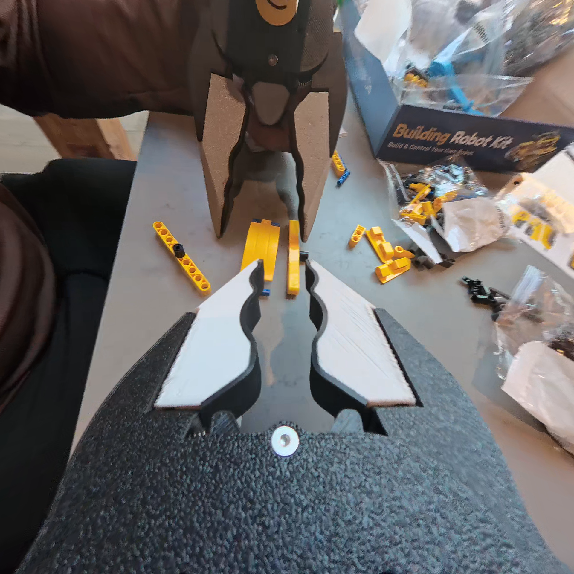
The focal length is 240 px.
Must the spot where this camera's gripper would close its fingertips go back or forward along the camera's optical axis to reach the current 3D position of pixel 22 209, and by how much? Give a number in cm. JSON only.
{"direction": "forward", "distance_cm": 13.0}

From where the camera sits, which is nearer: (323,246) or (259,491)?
(259,491)

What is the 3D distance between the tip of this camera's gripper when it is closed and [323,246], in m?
0.072

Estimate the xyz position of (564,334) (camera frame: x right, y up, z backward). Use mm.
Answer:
(231, -40, -201)

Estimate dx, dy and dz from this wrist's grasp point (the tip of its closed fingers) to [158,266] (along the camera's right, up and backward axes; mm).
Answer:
(-95, 1, -26)

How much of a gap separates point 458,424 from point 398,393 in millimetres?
14

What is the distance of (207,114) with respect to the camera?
159mm

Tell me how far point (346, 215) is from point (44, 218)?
0.351 meters

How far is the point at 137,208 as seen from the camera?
0.198 metres

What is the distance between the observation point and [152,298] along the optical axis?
0.549 feet

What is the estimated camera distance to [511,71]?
0.326 m

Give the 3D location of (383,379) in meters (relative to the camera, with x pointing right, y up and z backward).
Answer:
(0.028, -0.027, -0.069)

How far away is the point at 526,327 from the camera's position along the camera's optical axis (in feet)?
0.656

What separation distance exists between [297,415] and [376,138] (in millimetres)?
295

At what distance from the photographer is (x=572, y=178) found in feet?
1.117

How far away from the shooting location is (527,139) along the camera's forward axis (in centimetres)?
27.0

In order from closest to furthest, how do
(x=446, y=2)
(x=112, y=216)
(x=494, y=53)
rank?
(x=494, y=53) → (x=112, y=216) → (x=446, y=2)

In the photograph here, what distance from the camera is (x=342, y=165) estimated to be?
10.06 inches

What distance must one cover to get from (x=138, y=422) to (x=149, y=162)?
0.239 meters

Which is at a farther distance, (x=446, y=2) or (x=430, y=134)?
(x=446, y=2)

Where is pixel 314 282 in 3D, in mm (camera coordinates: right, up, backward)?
(14, 2, -116)

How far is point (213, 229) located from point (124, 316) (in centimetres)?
9.2

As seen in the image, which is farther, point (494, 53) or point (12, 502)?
point (494, 53)

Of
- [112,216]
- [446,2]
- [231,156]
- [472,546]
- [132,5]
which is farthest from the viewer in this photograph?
[446,2]

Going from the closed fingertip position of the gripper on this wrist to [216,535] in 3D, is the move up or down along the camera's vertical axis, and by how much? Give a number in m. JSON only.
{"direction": "down", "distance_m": 0.055}

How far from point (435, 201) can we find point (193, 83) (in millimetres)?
227

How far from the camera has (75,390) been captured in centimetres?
21.6
